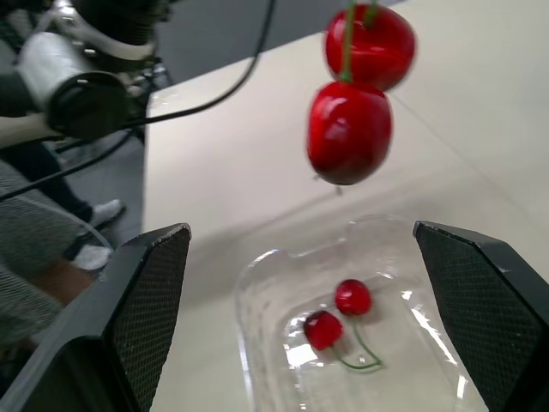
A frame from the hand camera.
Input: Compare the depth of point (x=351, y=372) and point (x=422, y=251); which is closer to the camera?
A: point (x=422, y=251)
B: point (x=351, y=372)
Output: A
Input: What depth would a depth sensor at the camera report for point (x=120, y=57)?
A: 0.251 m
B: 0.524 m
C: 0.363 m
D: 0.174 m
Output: A
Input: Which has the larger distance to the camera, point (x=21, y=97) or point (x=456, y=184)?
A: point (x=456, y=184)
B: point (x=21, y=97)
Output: A
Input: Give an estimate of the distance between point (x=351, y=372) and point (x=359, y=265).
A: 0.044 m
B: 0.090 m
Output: B
